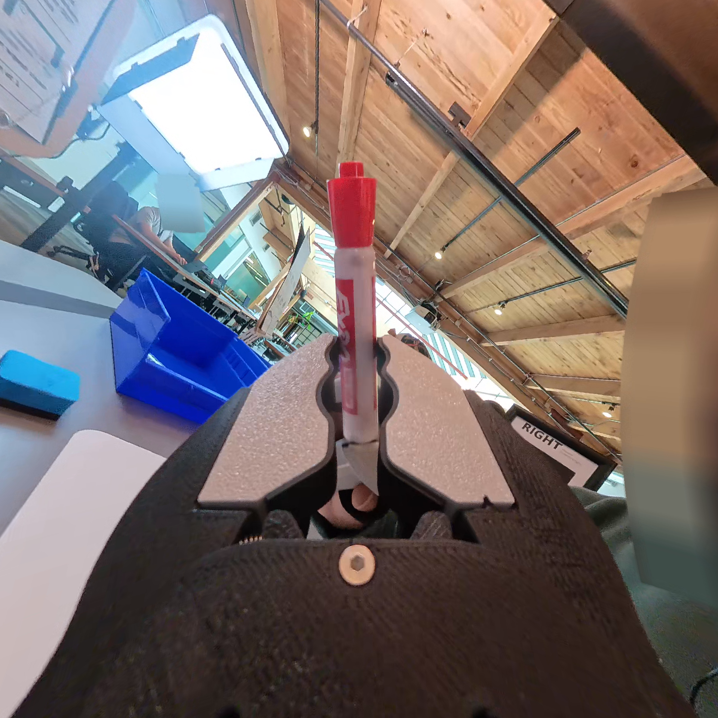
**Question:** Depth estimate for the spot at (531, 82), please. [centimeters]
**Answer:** 218.8 cm.

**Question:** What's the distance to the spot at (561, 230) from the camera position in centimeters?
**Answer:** 275.2 cm.

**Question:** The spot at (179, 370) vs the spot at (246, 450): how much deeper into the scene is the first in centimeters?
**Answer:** 46.5 cm.

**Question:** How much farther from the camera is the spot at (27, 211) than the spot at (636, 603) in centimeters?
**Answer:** 346.7 cm.

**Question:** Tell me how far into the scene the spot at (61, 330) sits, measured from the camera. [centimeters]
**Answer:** 37.2 cm.

